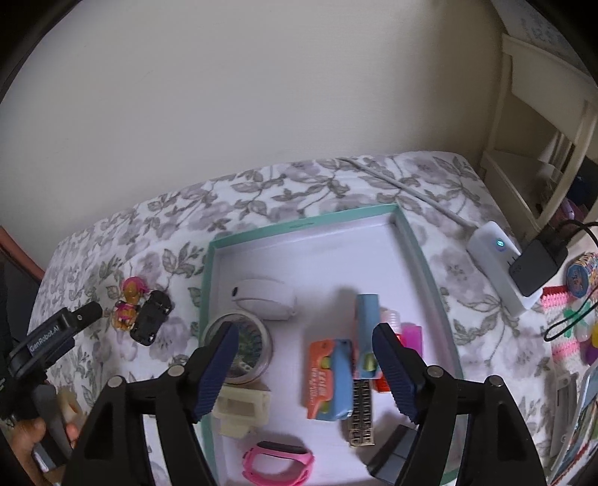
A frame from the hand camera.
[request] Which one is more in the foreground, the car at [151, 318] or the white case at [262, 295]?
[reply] The closer one is the white case.
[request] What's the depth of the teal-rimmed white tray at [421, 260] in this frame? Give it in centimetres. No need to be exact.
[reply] 21 cm from the camera.
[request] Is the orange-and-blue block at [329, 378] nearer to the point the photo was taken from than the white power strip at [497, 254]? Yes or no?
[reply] Yes
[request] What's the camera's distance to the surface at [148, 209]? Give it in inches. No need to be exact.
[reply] It's roughly 15 in from the lens.
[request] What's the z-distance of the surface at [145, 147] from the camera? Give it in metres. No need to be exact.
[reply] I'd say 0.33 m.
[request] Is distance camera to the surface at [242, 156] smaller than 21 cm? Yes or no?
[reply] No
